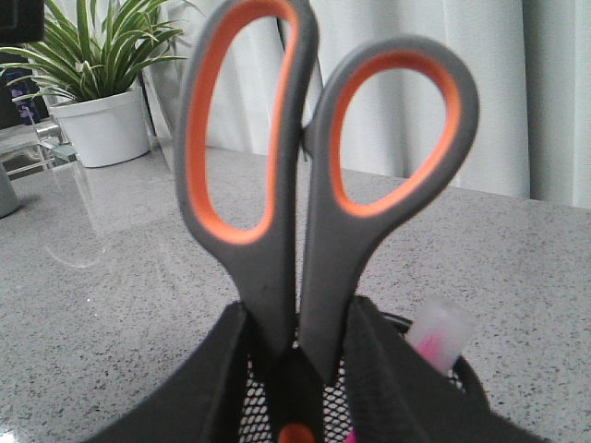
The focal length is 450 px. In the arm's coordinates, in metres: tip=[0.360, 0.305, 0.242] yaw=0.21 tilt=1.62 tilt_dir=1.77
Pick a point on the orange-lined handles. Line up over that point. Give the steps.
Orange-lined handles: at (276, 231)
Going straight down, the gripper lands at: (301, 334)
Error right in the image ≈ 0.001 m
Error up in the image ≈ -0.011 m (as if seen from straight overhead; perspective puts the point's pixel above the landing spot)
Image right, in the arm's axes = (cos(yaw), sin(yaw)) = (cos(0.21), sin(0.21)) = (0.978, 0.208)
Image up, in the arm's axes = (-sin(yaw), cos(yaw)) = (-0.208, 0.978)
Move = error right × image right + error up × image up = 0.001 × (0.978, 0.208) + (-0.011) × (-0.208, 0.978) = (0.003, -0.011) m
Goal = tip + move = (0.360, 0.305) + (0.003, -0.011) = (0.363, 0.294) m
Length of the move = √(0.003² + (-0.011)²) = 0.011 m
Lined up before the move (within 0.02 m)? 0.011 < 0.02, so yes
